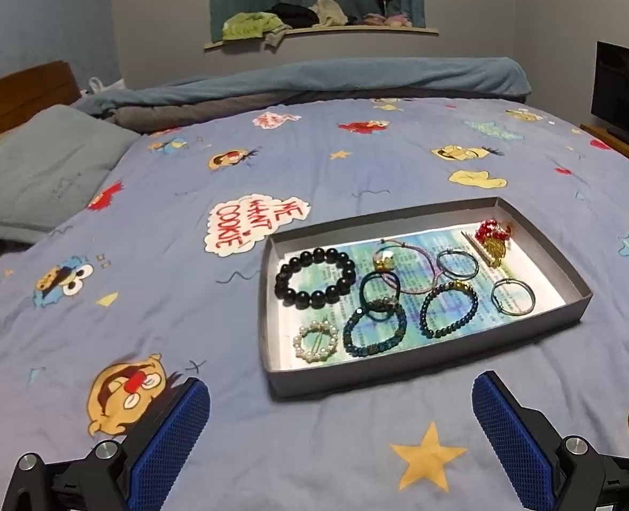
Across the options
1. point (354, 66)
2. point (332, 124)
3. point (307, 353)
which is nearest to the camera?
point (307, 353)

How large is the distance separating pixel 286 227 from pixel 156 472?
379 millimetres

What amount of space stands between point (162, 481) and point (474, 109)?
44.90 inches

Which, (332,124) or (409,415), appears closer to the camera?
(409,415)

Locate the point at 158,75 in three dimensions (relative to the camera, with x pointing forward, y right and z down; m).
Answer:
(1.897, -1.116, -1.296)

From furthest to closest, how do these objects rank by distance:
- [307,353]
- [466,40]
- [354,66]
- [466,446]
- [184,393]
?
[466,40], [354,66], [307,353], [466,446], [184,393]

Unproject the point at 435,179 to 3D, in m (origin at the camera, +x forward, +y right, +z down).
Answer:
(0.504, 0.194, -0.127)

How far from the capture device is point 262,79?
1.066m

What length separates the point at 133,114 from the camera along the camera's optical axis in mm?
1030

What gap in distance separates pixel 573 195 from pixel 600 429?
428 mm

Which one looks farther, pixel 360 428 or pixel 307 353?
pixel 307 353

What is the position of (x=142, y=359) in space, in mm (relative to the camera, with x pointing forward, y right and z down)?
(280, -171, 97)

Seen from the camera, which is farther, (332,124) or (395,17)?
(395,17)

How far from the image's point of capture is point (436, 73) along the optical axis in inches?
41.43

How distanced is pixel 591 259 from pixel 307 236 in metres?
0.355

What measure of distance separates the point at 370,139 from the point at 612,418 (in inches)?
27.01

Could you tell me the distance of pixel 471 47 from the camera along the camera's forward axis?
1912mm

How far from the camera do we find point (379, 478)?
17.5 cm

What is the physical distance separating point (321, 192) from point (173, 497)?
443 mm

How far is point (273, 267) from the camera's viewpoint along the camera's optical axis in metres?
0.358

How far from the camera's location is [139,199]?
579 millimetres

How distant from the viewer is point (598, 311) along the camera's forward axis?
0.237m

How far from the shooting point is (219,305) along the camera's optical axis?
0.330 m
